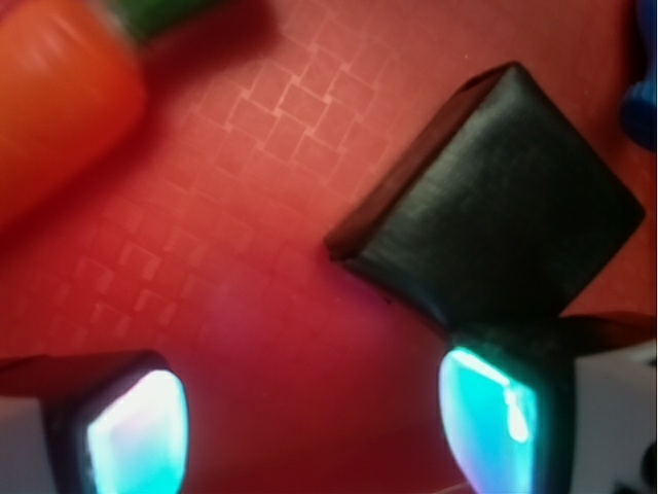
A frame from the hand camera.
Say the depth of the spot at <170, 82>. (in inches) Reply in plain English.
Somewhere near 3.4 in.
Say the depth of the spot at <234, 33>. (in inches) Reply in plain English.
Somewhere near 3.4 in.
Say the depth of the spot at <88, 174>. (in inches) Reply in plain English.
Somewhere near 3.5 in.
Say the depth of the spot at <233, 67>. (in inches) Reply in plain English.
Somewhere near 3.4 in.
